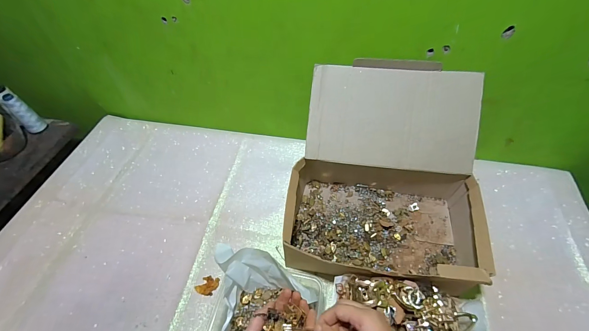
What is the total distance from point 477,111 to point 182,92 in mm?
642

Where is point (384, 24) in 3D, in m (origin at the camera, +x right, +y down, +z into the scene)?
(0.162, -0.255, 0.503)

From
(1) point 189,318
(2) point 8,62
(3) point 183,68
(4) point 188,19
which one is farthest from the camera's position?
(2) point 8,62

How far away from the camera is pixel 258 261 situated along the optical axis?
1.494 feet

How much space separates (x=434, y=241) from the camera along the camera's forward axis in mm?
549

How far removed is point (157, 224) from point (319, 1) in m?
0.541

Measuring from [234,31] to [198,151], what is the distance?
31.2cm

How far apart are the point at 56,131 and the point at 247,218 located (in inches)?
24.66

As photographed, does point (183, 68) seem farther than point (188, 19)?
Yes

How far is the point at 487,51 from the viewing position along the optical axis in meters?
0.480

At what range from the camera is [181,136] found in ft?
2.443

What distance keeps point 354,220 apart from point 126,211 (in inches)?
19.64

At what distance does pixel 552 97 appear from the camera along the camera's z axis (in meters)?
0.520

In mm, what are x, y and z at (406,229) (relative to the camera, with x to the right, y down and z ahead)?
(226, 129, 564)

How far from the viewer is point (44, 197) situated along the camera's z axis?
0.629m

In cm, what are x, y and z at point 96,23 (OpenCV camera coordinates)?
(-41.4, -29.6, 58.2)

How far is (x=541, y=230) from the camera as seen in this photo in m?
0.546

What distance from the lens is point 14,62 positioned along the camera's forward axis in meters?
0.719

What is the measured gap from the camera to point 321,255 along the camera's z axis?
517 millimetres

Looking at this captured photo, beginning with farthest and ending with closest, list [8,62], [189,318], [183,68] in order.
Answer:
[8,62]
[183,68]
[189,318]

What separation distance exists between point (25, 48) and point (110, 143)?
29.7 cm
